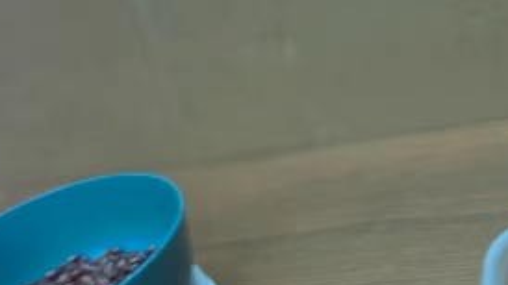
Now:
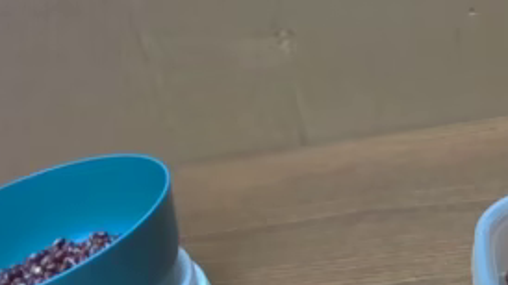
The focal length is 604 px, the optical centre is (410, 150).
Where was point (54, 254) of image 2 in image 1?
[71, 271]
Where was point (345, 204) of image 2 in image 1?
[353, 212]
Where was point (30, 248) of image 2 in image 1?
[47, 265]
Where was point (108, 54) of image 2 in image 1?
[114, 57]
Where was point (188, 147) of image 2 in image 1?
[195, 147]
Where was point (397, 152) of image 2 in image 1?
[404, 156]
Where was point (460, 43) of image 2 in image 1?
[467, 47]
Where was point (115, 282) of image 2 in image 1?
out of view
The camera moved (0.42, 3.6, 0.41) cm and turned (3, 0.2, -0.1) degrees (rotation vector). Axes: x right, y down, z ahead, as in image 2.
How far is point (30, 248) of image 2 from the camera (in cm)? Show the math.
Same point in image 1: (47, 265)
Lens distortion: small
With the camera's turn undone = (47, 265) rotated by (-3, -0.2, 0.1) degrees = (40, 298)
Disparity in y = 298 - 248 = 50 px
Pixels from centre = 298 - 150 = 148 px
Depth = (focal length · move down - pixels from centre · move ahead) / disparity = (604 · 3.6 - 148 · 0.41) / 50 = (2174.4 - 60.68) / 50 = 2113.72 / 50 = 42.3 cm
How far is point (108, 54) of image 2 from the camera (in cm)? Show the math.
Same point in image 1: (114, 57)
Lens distortion: small
With the camera's turn undone = (114, 57) rotated by (-3, -0.2, 0.1) degrees = (114, 89)
Disparity in y = 89 - 54 = 35 px
Pixels from centre = 89 - 150 = -61 px
Depth = (focal length · move down - pixels from centre · move ahead) / disparity = (604 · 3.6 - (-61) · 0.41) / 35 = (2174.4 - (-25.01)) / 35 = 2199.41 / 35 = 62.8 cm
